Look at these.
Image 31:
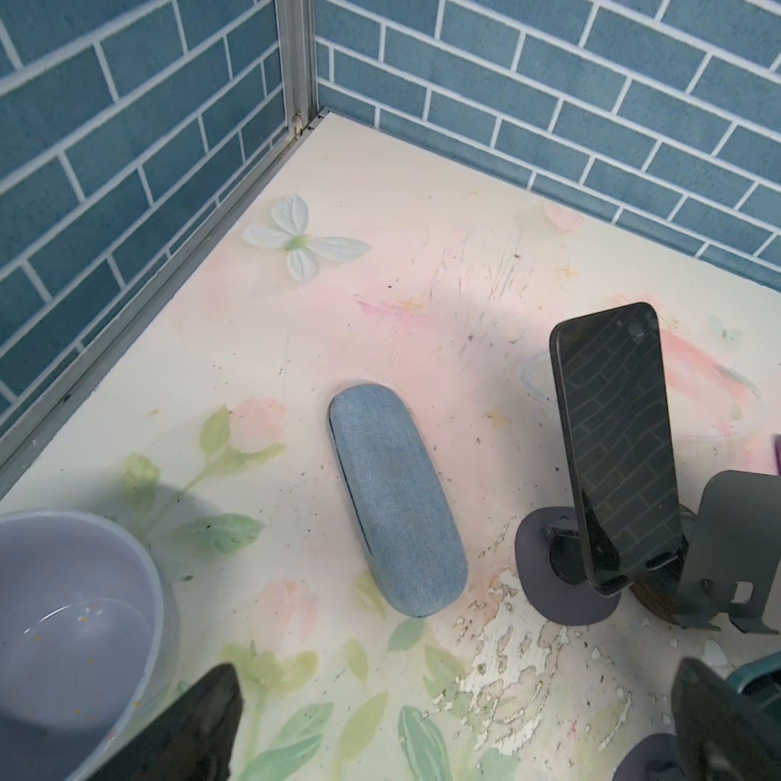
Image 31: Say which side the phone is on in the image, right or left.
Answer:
right
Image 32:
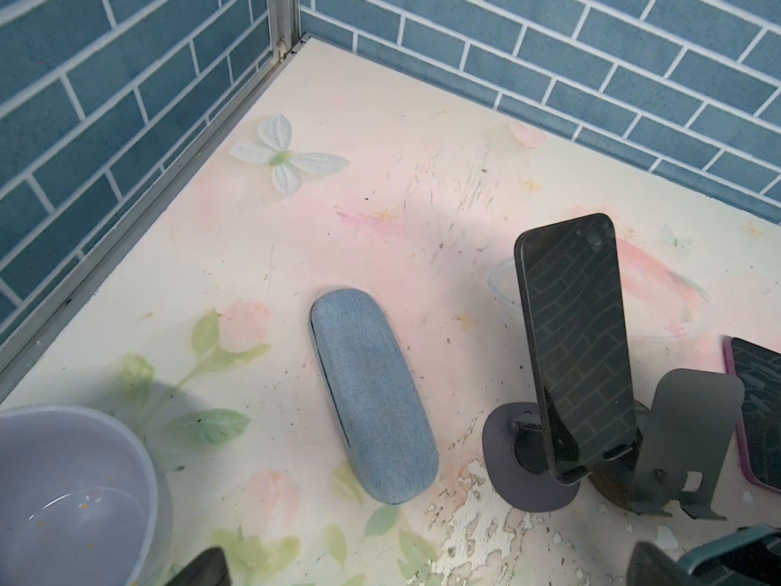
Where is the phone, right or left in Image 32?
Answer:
right
